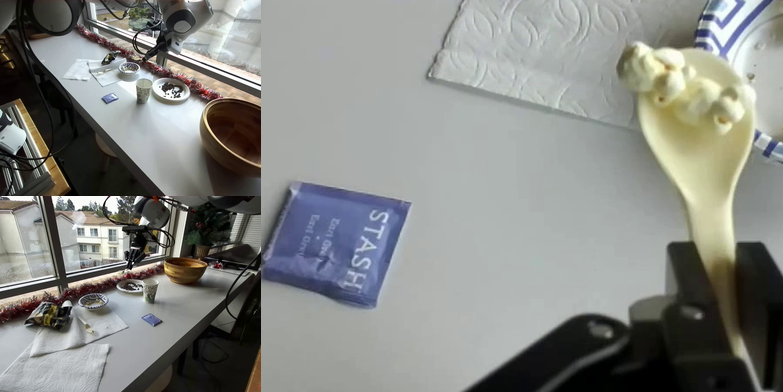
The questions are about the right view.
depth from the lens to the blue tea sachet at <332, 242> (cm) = 37
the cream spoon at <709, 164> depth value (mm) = 176
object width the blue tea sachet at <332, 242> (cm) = 8
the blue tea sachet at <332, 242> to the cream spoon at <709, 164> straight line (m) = 0.27
